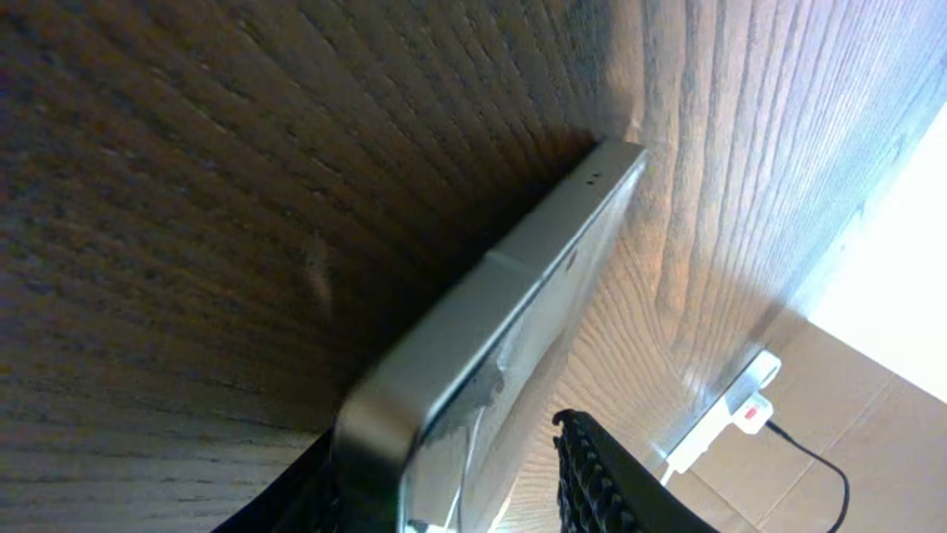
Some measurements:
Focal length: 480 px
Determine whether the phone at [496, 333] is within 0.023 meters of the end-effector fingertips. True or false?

false

